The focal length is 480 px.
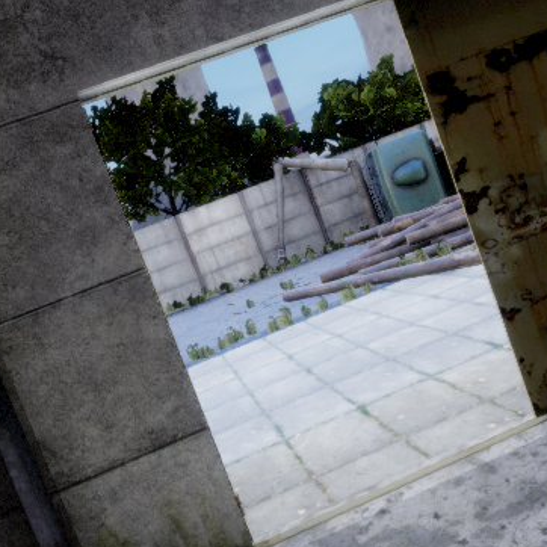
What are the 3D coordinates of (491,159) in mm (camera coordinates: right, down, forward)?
(1836, -992, 4501)

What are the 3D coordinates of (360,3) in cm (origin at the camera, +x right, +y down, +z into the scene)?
(68, -223, 411)

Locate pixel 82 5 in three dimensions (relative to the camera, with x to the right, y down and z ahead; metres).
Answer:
(-1.41, -1.97, 3.34)

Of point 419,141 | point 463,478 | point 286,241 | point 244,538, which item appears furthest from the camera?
point 286,241

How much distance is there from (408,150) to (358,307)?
9.17m

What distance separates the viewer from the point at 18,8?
10.6 ft

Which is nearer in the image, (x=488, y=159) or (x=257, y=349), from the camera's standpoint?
(x=488, y=159)

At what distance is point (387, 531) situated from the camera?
3.88 m

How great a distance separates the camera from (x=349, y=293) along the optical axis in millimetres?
11565

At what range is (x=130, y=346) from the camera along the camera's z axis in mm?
3537

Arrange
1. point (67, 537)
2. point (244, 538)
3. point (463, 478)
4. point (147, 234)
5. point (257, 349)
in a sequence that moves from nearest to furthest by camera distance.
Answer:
point (67, 537), point (244, 538), point (463, 478), point (257, 349), point (147, 234)

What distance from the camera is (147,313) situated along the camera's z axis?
140 inches

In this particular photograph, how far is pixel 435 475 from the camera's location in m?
4.37

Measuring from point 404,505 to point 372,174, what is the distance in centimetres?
1655

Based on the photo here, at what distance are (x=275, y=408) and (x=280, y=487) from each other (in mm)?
1963

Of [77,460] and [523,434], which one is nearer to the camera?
[77,460]

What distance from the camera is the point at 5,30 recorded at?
3.20 metres

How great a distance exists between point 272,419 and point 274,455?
979mm

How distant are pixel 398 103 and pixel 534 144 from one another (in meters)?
21.0

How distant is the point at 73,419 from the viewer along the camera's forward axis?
3446 mm

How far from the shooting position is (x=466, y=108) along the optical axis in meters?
4.42

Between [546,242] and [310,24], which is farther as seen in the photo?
[546,242]

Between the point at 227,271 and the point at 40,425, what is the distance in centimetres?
1740
